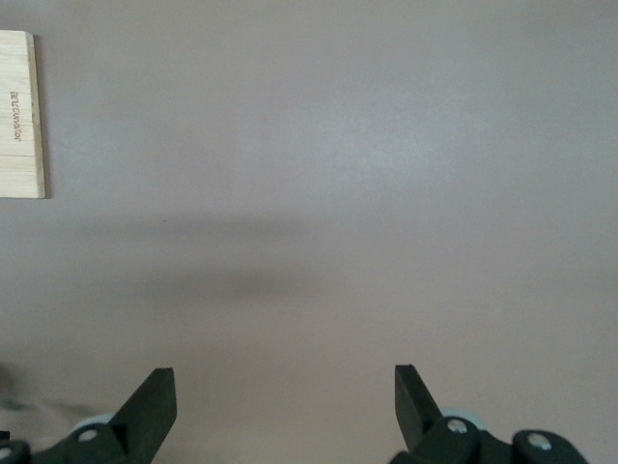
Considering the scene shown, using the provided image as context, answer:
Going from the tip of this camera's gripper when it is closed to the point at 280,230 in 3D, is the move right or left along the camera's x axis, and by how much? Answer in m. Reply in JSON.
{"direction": "left", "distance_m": 0.037}

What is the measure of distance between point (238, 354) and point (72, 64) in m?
0.51

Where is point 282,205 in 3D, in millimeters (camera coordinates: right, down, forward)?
(-45, -43, 579)

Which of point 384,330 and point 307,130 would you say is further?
point 384,330

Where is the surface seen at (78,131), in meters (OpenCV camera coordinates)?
(-0.353, -0.154, 0.562)

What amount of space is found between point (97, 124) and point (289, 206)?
315mm

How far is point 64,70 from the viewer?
0.55 m

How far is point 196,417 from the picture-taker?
24.93 inches

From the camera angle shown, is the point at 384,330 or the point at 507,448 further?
the point at 384,330

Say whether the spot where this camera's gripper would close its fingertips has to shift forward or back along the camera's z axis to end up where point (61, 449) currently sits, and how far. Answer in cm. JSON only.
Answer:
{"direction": "back", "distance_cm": 6.4}

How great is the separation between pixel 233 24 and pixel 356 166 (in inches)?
10.78

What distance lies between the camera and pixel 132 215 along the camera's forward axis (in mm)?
581

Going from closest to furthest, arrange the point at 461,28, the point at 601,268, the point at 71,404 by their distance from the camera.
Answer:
the point at 461,28
the point at 601,268
the point at 71,404

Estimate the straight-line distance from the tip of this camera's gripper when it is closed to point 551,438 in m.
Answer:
0.10

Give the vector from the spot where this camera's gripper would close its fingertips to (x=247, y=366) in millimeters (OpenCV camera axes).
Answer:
(-95, 162, 455)

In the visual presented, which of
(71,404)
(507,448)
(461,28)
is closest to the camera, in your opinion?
(507,448)

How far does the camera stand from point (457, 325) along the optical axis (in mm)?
607

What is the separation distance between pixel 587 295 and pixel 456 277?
21.7 cm

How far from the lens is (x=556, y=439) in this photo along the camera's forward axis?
0.10 m

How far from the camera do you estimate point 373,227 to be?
0.58m

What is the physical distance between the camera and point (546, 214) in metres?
0.58

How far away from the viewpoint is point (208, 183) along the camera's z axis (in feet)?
1.88

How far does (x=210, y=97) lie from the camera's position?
0.55 m

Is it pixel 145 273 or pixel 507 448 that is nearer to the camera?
pixel 507 448

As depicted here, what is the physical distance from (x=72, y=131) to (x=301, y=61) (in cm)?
36.2

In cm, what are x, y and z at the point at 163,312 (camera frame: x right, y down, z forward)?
(-24.0, 12.9, 60.5)

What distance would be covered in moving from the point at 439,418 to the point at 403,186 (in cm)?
48.8
